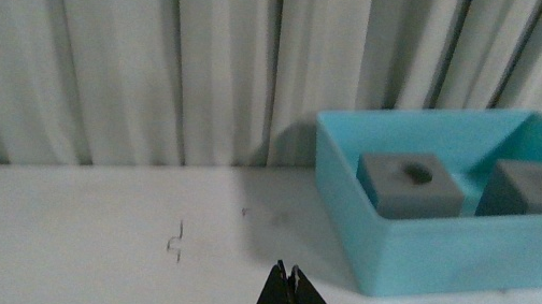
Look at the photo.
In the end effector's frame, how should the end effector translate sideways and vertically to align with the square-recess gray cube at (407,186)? 16.1 cm right, 15.2 cm down
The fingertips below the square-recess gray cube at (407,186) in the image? Yes
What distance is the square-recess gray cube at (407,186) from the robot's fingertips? Approx. 36.7 cm
